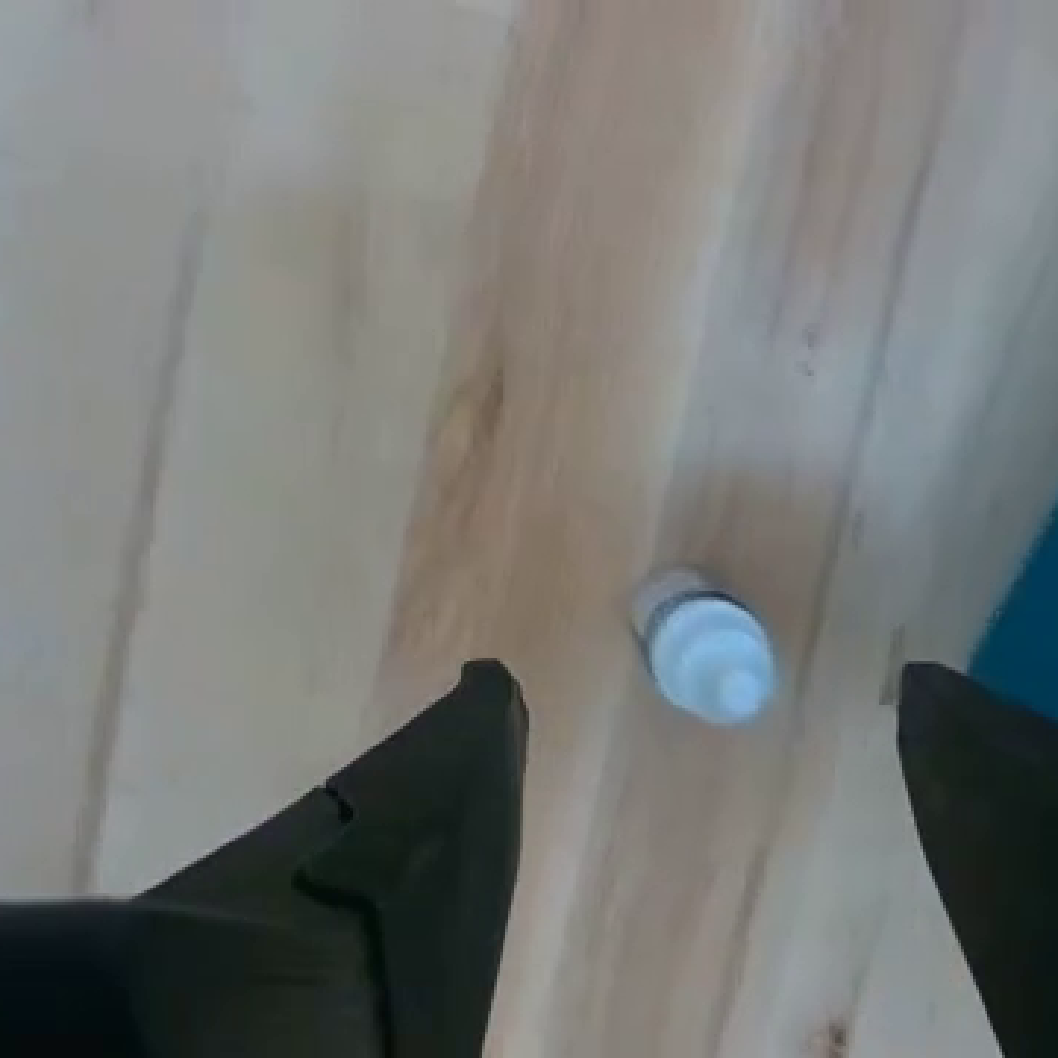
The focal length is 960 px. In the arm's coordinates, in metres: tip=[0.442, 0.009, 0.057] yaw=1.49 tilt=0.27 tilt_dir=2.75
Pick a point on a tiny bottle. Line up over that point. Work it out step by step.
Tiny bottle: at (703, 650)
Where the gripper would land: (677, 639)
Error right in the image ~ 0.003 m
Error up in the image ~ -0.001 m
Image right, in the arm's axes = (cos(yaw), sin(yaw)) = (cos(1.49), sin(1.49)) = (0.081, 0.997)
Image up, in the arm's axes = (-sin(yaw), cos(yaw)) = (-0.997, 0.081)
Move = error right * image right + error up * image up = 0.003 * (0.081, 0.997) + (-0.001) * (-0.997, 0.081) = (0.001, 0.003) m
Target = tip + move = (0.442, 0.009) + (0.001, 0.003) = (0.443, 0.012) m
Distance to move = sqrt(0.001**2 + 0.003**2) = 0.003 m
Lined up before the move (within 0.02 m)? 0.003 < 0.02, so yes
